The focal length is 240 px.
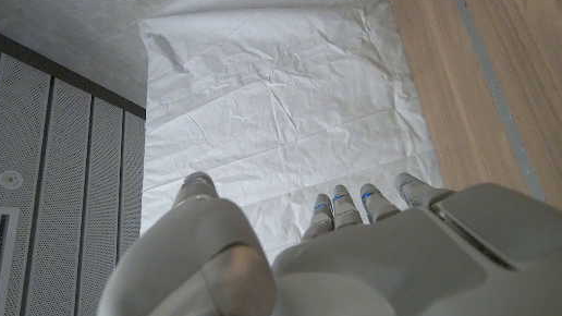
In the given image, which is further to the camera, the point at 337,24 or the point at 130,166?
the point at 130,166

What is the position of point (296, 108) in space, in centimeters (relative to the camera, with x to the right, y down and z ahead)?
(4.3, -12.1, 65.0)

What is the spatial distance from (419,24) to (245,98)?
1.482 feet

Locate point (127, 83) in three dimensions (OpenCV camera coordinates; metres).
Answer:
(-0.923, -0.413, 1.486)

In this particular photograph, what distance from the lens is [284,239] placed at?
22.82 inches

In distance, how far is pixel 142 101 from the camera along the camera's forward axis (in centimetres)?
167.2

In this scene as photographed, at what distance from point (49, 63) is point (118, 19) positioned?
496 mm

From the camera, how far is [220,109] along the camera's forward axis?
740mm

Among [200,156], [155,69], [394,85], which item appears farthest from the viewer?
[155,69]

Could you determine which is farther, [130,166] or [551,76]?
[130,166]

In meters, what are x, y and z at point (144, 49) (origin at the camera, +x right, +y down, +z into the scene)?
(-0.698, -0.508, 1.262)

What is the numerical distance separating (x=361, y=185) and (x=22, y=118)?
147.5 cm

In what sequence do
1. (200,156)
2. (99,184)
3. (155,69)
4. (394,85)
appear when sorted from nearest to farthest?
(394,85)
(200,156)
(155,69)
(99,184)

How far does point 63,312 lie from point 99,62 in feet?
3.692

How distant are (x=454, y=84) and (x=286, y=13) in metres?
0.520

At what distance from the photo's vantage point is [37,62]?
3.947ft

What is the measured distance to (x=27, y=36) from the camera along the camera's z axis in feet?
3.693

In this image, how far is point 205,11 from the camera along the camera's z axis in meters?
0.874

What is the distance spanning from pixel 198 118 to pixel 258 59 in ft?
0.817

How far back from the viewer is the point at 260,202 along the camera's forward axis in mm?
630

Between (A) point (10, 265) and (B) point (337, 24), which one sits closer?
(B) point (337, 24)

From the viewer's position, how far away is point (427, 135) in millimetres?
539

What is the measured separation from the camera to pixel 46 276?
106.0 centimetres
